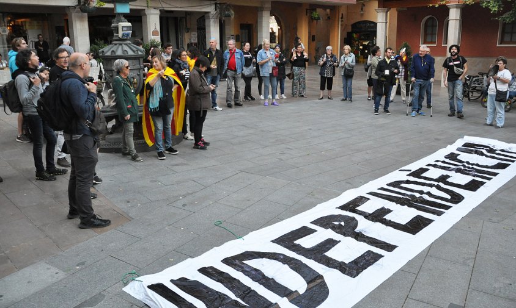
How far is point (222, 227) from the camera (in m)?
5.281
